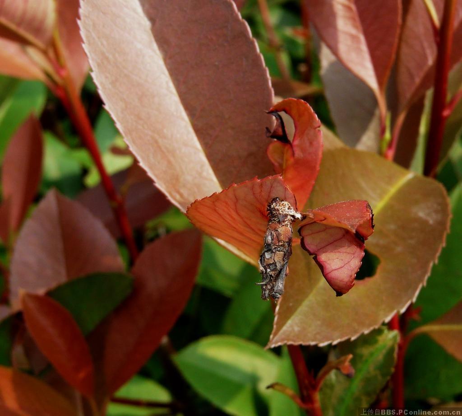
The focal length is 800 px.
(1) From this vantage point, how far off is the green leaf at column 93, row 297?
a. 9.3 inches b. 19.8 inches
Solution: a
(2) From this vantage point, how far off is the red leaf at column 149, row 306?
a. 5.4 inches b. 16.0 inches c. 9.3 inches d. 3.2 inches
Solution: c
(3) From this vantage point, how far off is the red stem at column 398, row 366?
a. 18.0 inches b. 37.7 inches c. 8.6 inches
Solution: c
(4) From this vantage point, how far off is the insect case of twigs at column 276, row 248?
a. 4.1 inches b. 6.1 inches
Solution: b
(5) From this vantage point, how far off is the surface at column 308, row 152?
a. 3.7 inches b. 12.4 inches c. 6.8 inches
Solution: c
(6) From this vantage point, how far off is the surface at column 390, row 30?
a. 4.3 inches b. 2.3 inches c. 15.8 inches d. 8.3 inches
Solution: d
